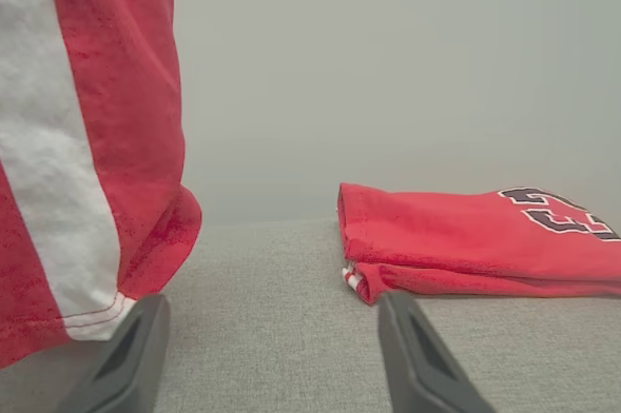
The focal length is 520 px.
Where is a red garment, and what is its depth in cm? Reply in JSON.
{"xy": [512, 240], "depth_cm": 35.8}
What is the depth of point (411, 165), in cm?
74.5
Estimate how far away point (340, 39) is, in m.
0.668
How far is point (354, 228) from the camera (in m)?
0.402
